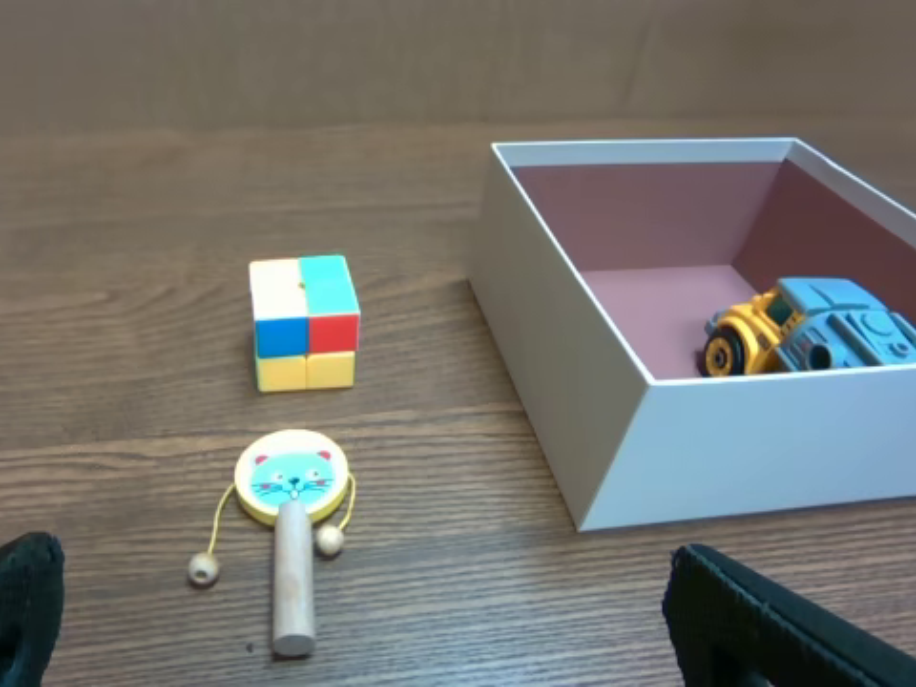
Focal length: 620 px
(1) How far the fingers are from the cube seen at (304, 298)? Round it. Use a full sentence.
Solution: Right now, the cube seen at (304, 298) is 8 inches from the gripper tips.
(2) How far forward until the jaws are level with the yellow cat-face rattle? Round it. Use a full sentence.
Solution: Along where the gripper points, the separation between its tips and the yellow cat-face rattle is 6 inches.
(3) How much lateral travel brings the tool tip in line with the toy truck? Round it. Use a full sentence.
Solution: With respect to the gripper tips, the lateral displacement of the toy truck is 8 inches to the right.
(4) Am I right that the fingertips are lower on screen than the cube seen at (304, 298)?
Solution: Yes.
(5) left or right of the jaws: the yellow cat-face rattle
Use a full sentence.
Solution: With the gripper as reference, the yellow cat-face rattle sits to the left.
